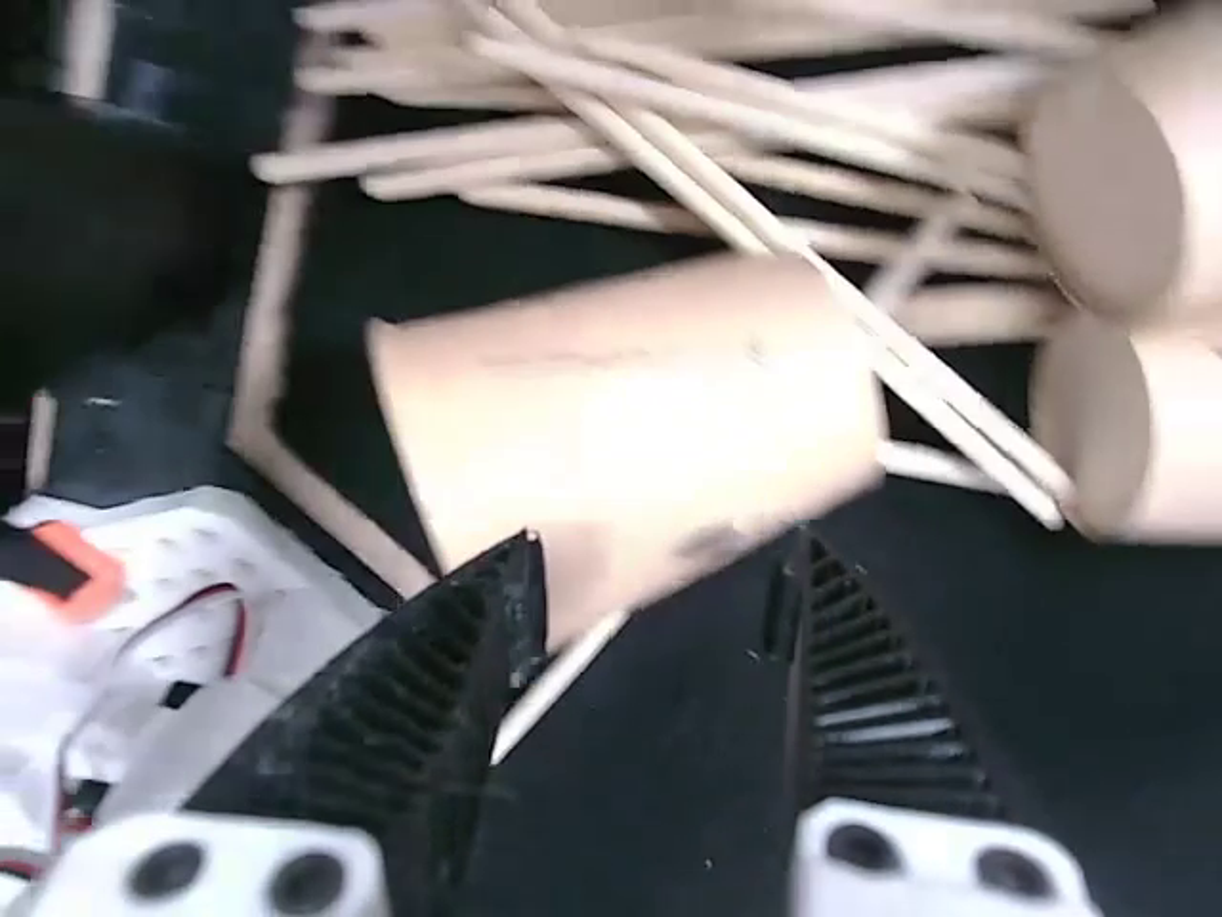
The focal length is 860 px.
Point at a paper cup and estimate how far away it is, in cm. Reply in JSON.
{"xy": [631, 409], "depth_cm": 16.1}
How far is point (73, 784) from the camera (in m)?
0.177
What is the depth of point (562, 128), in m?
0.195
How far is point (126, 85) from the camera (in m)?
0.181
